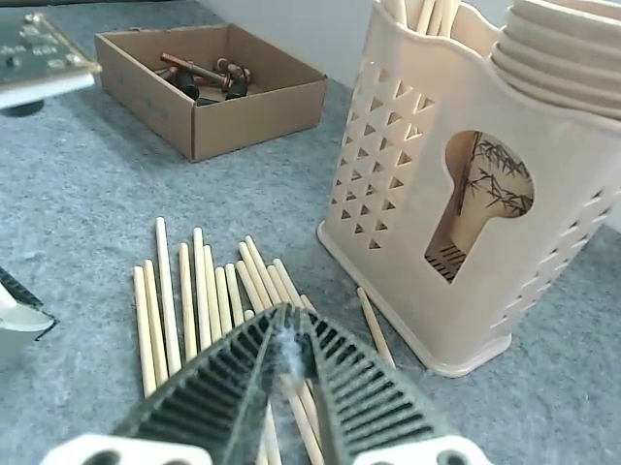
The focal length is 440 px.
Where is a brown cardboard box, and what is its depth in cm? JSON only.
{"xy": [283, 104], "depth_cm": 39.0}
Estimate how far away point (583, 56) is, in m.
0.146
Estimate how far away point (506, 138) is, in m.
0.176
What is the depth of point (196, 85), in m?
0.454
